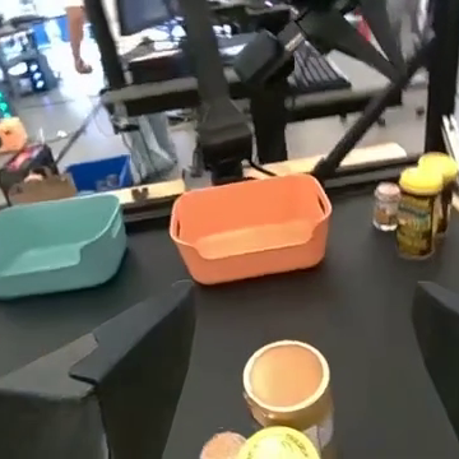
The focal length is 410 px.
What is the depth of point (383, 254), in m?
0.565
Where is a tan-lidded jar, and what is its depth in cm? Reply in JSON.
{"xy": [287, 381], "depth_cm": 27.9}
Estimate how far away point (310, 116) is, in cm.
104.9
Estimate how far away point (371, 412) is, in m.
0.373
